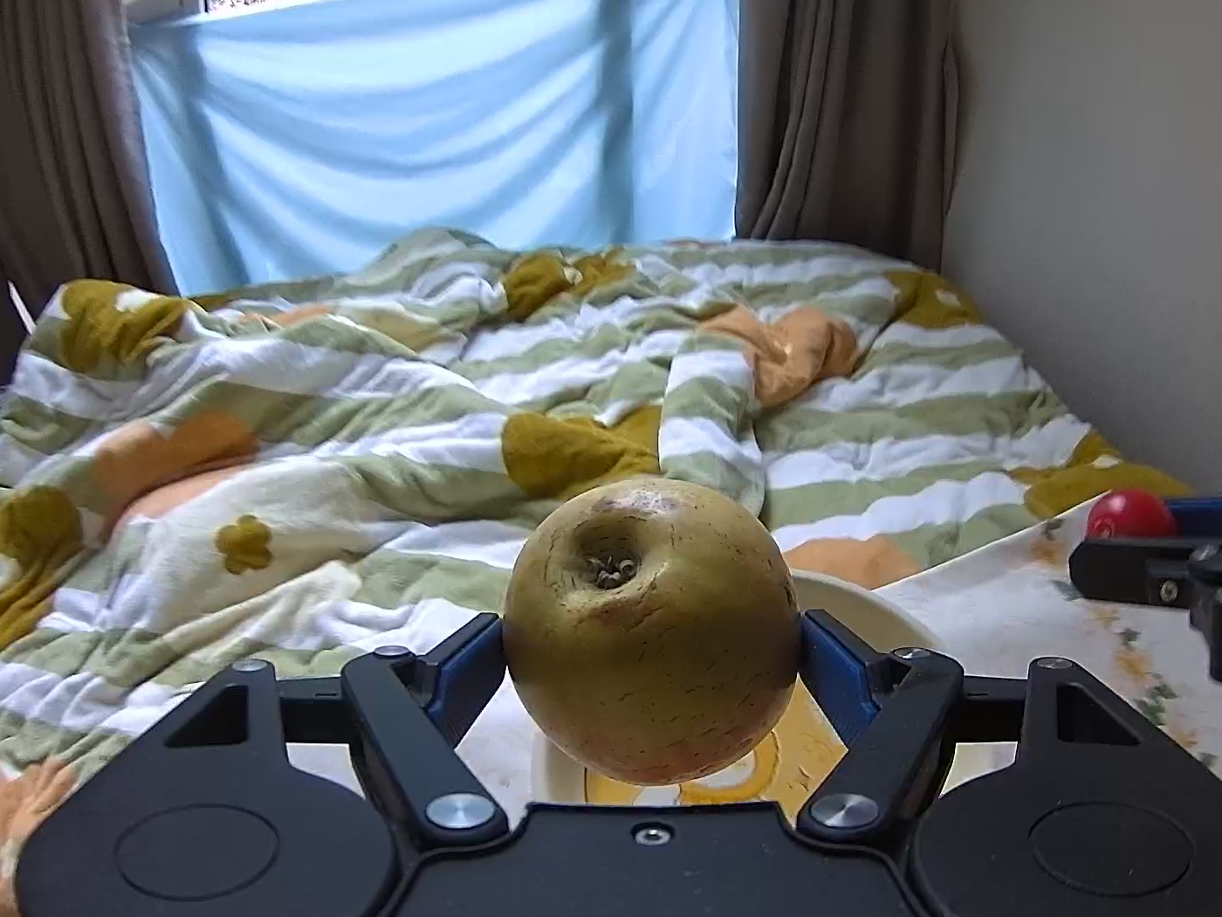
<question>need width of the big yellow pear @ <649, 620></question>
<answer>Probably around 5.9 cm.</answer>
<question>please estimate depth for the big yellow pear @ <649, 620></question>
<answer>About 11.3 cm from the camera.</answer>
